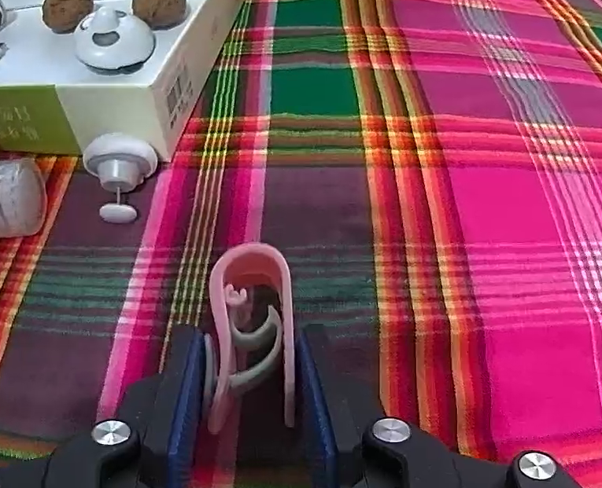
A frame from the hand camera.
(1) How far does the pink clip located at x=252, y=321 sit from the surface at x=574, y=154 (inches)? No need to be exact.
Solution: About 6 in
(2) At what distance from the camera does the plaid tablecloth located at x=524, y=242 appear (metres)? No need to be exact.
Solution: About 0.15 m
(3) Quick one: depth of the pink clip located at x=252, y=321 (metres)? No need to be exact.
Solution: About 0.13 m
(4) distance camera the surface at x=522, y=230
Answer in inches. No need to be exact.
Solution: About 6 in
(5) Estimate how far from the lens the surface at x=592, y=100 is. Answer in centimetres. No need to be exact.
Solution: About 20 cm
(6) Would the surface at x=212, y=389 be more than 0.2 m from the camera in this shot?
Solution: No
